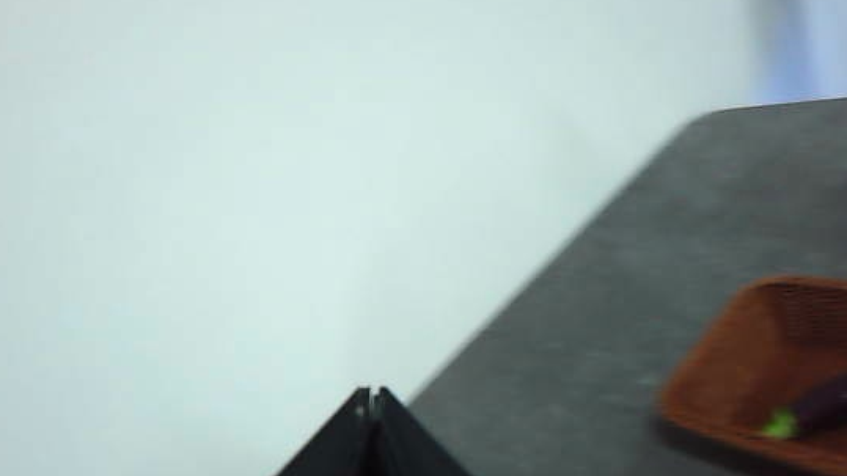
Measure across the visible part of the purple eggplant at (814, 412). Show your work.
True size: about 3.0 cm
Opposite edges: (808, 391), (820, 428)
Size in the image = sqrt((820 - 808)^2 + (428 - 391)^2) = 39 px
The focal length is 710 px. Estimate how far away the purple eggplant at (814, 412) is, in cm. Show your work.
Distance = focal length * true size / size in the image = 710 * 3.0 / 39 = 54.6 cm
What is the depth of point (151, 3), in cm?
70.4
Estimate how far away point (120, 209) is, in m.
0.712
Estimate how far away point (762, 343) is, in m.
0.671
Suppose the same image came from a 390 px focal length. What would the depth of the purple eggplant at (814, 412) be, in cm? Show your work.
Distance = focal length * true size / size in the image = 390 * 3.0 / 39 = 30.0 cm
